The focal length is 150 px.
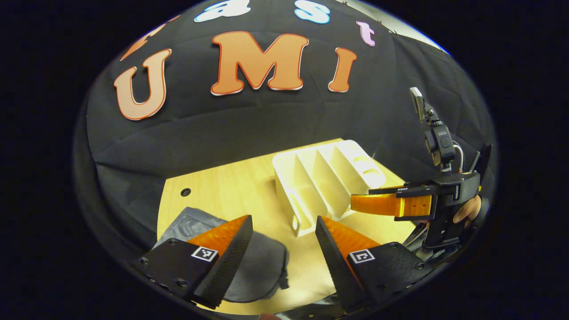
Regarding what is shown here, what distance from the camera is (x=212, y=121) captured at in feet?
1.73

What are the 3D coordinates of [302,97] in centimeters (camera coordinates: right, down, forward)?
(9.1, -35.9, 60.0)

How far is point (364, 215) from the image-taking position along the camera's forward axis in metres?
0.46

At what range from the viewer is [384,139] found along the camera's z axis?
38.08 inches

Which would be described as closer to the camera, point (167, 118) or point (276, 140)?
point (167, 118)

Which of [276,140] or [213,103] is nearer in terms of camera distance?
[213,103]

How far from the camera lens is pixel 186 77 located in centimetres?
33.8

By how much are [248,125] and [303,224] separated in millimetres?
524

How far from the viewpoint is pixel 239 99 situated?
0.51 m

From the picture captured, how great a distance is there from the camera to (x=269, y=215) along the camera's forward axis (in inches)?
18.80

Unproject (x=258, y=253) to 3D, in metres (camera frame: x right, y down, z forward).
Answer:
(-0.072, 0.295, 0.332)

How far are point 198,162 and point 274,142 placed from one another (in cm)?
42.1

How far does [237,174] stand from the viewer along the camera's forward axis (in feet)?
2.19

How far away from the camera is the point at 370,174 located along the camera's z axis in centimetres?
42.8

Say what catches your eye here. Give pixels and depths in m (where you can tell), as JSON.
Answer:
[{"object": "wooden table", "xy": [230, 186], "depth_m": 0.599}, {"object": "grey schoolbag", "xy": [260, 266], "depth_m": 0.295}, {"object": "white bookshelf", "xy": [324, 182]}]

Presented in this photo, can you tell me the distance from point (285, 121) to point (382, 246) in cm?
69.4

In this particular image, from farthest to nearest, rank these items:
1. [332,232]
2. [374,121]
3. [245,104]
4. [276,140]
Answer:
[374,121] > [276,140] > [245,104] > [332,232]

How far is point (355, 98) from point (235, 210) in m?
0.95
